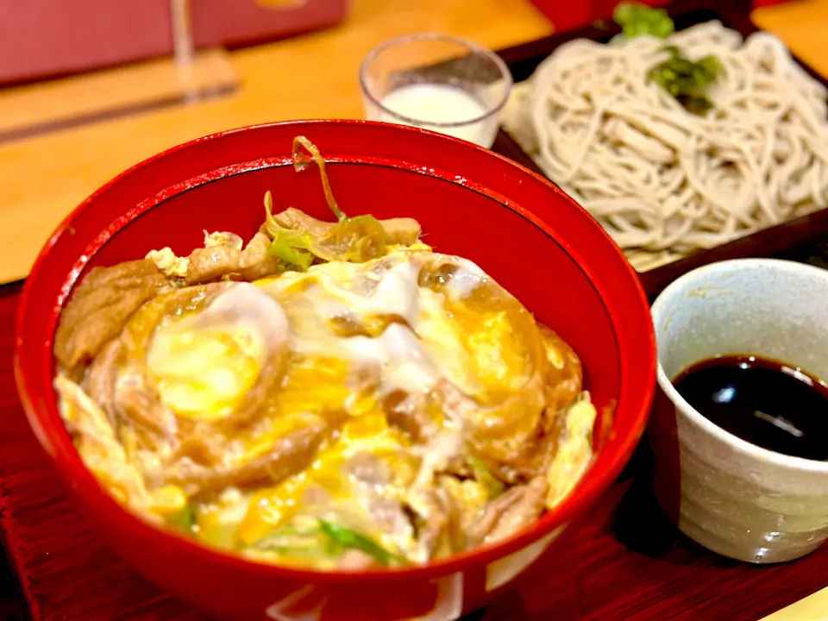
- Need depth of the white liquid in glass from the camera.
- 55.3cm.
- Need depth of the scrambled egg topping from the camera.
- 32.6cm.
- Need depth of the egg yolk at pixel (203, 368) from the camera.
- 32.8cm.
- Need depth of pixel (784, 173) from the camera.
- 54.8cm.
